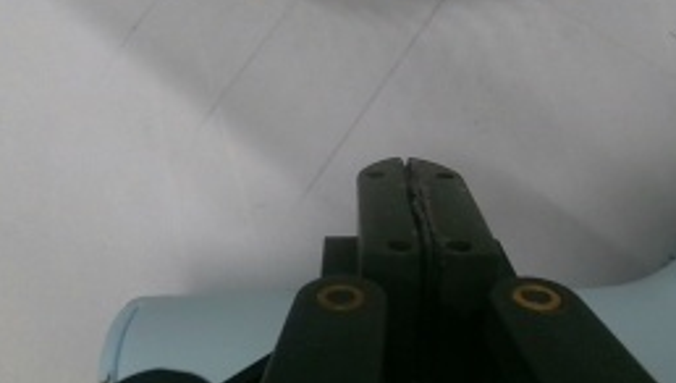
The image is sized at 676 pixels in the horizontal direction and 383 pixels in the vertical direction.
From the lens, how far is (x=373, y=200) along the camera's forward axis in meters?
0.094

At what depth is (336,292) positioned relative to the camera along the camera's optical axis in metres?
0.074

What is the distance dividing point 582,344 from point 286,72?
9.7cm

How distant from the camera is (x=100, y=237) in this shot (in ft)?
0.450

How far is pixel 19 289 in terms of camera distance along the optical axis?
0.138 metres

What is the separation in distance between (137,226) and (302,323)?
3.22 inches

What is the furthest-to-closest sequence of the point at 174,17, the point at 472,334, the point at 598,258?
the point at 174,17 → the point at 598,258 → the point at 472,334

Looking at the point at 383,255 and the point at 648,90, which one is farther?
the point at 648,90

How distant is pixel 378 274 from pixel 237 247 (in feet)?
0.202

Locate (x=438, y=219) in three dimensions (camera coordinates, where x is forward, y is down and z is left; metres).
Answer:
(0.086, 0.004, -0.015)

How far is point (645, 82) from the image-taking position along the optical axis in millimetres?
128

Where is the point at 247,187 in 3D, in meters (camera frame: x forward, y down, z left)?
(0.135, -0.001, 0.021)

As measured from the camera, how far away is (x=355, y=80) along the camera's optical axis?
136 millimetres

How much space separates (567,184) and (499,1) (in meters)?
0.047

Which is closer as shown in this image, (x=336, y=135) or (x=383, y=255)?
(x=383, y=255)

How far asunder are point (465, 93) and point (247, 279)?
0.067 m

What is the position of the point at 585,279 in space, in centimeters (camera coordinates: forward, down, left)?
(12.3, 1.9, -5.5)

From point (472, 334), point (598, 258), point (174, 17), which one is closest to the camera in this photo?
point (472, 334)

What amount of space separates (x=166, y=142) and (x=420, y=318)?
0.085 m

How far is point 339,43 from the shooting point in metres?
0.138

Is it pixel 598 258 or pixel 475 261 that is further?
pixel 598 258

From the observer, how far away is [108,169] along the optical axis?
0.140 meters

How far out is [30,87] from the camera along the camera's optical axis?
5.73 inches
